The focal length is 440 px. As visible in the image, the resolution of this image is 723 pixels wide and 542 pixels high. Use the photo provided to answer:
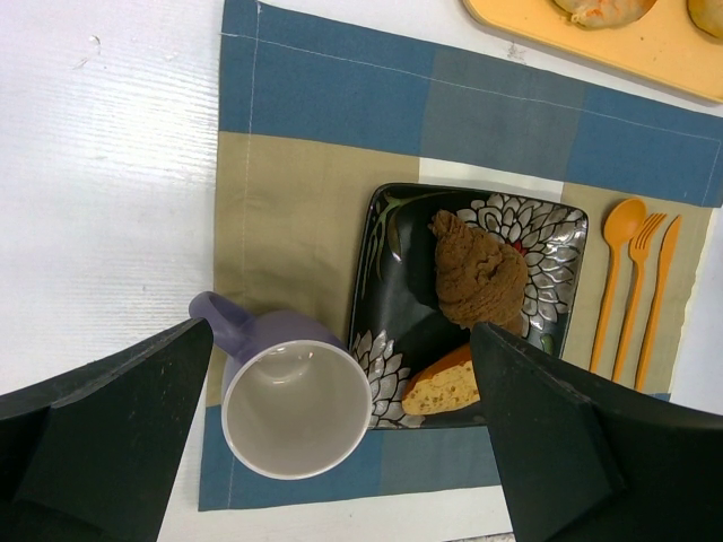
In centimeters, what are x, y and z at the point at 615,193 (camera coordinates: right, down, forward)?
(22.9, -7.5, 38.8)

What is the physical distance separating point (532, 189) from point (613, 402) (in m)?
0.316

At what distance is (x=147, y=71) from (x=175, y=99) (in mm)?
22

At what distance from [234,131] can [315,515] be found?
0.314 m

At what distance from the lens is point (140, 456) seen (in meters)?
0.103

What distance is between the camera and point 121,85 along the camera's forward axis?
26.7cm

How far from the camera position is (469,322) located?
1.060ft

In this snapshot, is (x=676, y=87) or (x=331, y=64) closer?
(x=331, y=64)

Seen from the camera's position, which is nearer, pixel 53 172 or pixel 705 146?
pixel 53 172

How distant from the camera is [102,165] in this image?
274 mm

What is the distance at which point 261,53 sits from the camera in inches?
11.16

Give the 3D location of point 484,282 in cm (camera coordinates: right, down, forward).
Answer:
(8.9, 0.3, 31.0)

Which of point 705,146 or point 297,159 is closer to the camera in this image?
point 297,159

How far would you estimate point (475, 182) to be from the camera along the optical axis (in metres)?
0.346

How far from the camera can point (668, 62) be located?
37.4 centimetres

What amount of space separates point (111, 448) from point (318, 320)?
24.2cm

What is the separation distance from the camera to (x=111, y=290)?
0.291 meters

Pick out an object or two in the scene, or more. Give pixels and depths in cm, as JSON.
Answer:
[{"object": "purple mug", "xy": [296, 407], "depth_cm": 30.4}, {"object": "bun", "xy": [480, 269], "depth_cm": 31.2}, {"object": "slice", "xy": [443, 387], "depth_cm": 34.4}]
